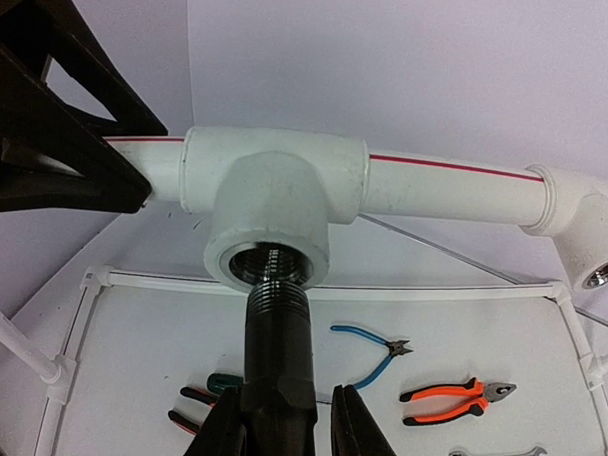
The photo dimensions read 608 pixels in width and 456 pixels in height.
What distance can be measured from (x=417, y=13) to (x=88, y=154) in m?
0.501

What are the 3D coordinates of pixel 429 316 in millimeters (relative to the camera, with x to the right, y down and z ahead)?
(209, 147, 535)

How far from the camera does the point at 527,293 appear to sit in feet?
1.844

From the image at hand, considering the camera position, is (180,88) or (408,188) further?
(180,88)

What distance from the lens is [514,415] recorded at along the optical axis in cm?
41.2

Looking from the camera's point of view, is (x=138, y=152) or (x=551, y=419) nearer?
(x=138, y=152)

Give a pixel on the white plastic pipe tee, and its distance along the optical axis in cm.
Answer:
(272,182), 10.1 cm

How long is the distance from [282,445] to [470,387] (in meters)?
0.471

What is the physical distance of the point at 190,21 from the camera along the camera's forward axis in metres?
0.577

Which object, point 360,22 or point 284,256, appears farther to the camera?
point 360,22

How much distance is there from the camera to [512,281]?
628mm

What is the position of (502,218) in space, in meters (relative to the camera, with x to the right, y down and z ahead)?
(0.083, -0.004, 0.128)

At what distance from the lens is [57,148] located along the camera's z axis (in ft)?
0.277

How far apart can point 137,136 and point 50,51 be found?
47 millimetres

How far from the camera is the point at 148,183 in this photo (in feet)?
0.357

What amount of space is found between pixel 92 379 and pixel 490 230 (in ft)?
2.361

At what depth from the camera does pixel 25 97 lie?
0.069 metres

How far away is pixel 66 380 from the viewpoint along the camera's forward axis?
1.238 ft

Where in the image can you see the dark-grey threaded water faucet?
(278,332)
